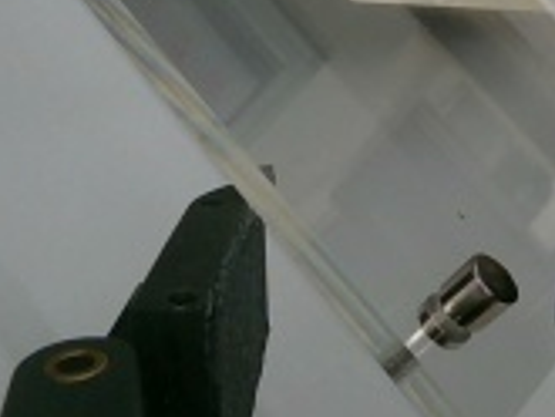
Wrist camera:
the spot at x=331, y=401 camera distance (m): 0.16
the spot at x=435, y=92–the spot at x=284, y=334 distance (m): 0.10
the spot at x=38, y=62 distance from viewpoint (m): 0.19
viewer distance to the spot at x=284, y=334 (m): 0.17
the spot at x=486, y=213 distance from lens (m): 0.20
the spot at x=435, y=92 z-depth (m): 0.22
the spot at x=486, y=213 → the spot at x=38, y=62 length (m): 0.13
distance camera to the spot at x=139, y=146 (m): 0.19
